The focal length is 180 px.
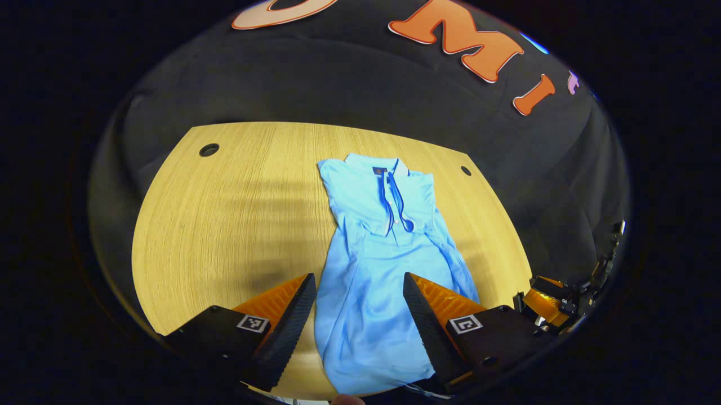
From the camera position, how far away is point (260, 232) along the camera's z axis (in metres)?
0.26

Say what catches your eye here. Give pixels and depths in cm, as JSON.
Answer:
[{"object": "counter", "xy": [225, 225], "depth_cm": 24.3}]

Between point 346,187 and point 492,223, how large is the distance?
0.47 m

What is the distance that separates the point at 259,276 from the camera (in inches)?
8.60

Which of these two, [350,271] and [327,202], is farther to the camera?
[327,202]

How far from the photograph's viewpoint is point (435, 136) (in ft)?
1.89

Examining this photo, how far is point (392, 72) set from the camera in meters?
0.32

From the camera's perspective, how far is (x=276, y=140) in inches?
15.39

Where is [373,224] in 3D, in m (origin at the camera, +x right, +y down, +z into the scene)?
(0.024, 0.034, 0.324)

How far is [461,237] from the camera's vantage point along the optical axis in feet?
1.25

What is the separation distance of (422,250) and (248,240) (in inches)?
12.24

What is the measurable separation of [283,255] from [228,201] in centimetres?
15.8

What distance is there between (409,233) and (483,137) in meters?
0.60

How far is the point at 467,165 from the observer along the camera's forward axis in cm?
63.3

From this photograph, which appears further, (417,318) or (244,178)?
(244,178)

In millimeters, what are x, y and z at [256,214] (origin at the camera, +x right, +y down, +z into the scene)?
(-177, 13, 274)

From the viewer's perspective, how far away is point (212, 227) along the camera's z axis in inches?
9.09

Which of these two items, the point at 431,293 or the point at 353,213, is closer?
the point at 431,293
